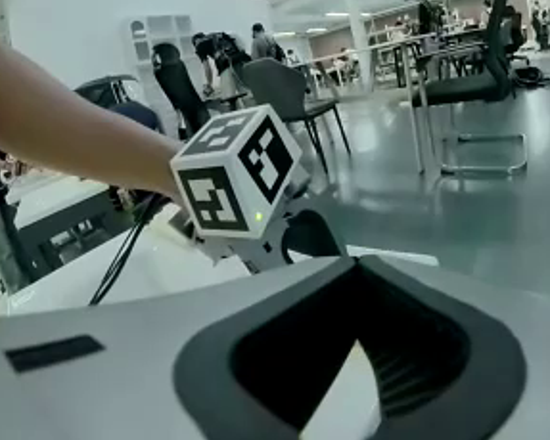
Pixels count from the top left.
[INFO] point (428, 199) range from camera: 122 centimeters.
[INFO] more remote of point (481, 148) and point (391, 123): Point (391, 123).
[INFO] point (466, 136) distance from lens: 153 centimeters.
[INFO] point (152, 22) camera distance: 321 centimeters.
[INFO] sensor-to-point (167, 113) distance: 360 centimeters.
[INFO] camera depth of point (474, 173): 123 centimeters.
